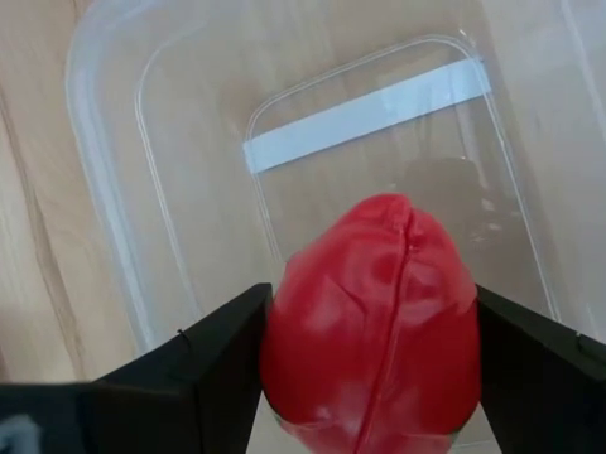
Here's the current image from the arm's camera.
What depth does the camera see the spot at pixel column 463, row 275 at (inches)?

3.0 inches.

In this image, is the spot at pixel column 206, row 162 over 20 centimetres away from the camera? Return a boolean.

false

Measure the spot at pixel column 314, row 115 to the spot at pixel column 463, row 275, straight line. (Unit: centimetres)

That's roughly 8.0 centimetres.

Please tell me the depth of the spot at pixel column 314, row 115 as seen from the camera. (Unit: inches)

Around 5.4 inches.

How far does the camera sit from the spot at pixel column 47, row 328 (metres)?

That's 0.183 metres.

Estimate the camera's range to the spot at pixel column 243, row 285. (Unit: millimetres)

Somewhere near 150 millimetres.

